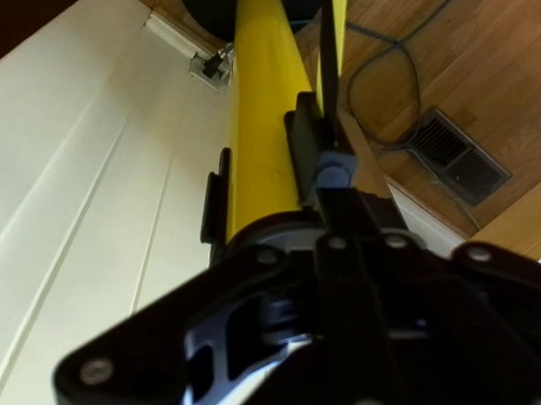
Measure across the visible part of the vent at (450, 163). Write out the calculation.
Actual size ≈ 13.0 cm
Endpoints: (438, 177), (472, 140)
Size in pixels = sqrt((472 - 438)^2 + (177 - 140)^2) = 50 px
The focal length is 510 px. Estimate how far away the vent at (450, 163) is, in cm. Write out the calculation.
Distance = focal length * actual size / size in pixels = 510 * 13.0 / 50 = 132.6 cm
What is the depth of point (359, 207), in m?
0.150
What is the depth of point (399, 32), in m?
1.217
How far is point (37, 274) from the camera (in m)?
0.440
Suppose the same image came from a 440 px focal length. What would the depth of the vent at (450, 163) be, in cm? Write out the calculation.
Distance = focal length * actual size / size in pixels = 440 * 13.0 / 50 = 114.4 cm
